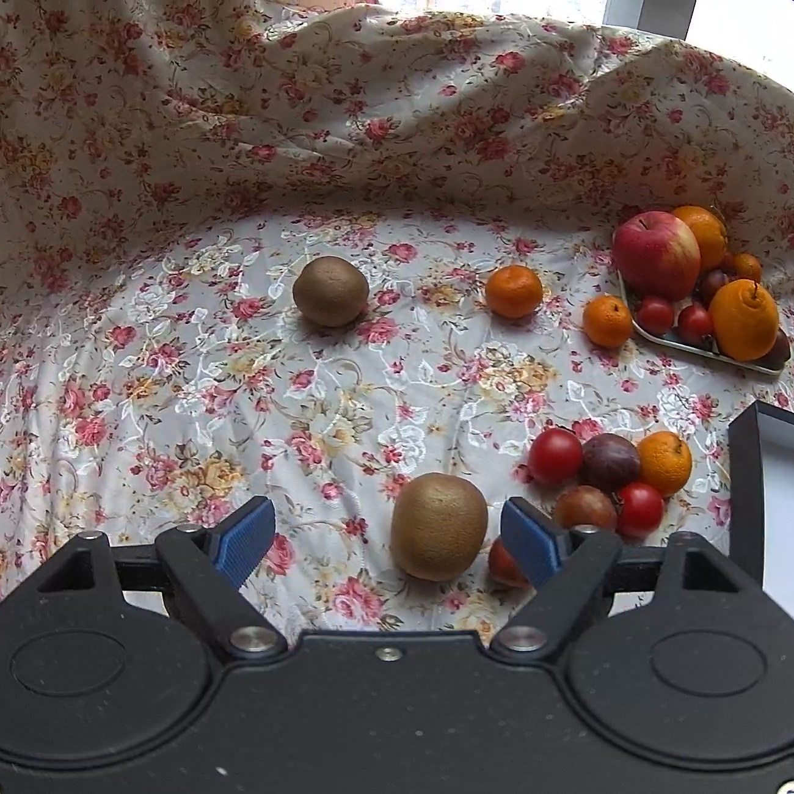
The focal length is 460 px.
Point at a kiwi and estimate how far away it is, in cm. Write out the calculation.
Location: (438, 513)
Endpoints: (427, 579), (449, 475)
Apparent size = sqrt((449 - 427)**2 + (579 - 475)**2) = 106 px
True size ~ 5.6 cm
Depth = focal length * true size / apparent size = 460 * 5.6 / 106 = 24.3 cm
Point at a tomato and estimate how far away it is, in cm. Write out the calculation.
Location: (554, 456)
Endpoints: (555, 427), (555, 484)
Apparent size = 484 - 427 = 57 px
True size ~ 3.4 cm
Depth = focal length * true size / apparent size = 460 * 3.4 / 57 = 27.4 cm
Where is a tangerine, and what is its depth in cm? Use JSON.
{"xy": [513, 291], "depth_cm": 31.5}
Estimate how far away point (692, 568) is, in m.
0.079
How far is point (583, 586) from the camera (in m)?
0.074
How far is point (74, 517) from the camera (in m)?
0.251
